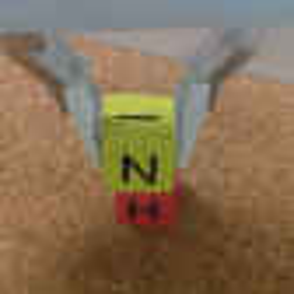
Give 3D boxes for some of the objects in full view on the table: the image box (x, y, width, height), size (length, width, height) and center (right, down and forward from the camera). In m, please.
red letter block: [116, 172, 62, 56]; [0.034, 0.013, 0.032]; [0.000, 0.036, 0.210] m

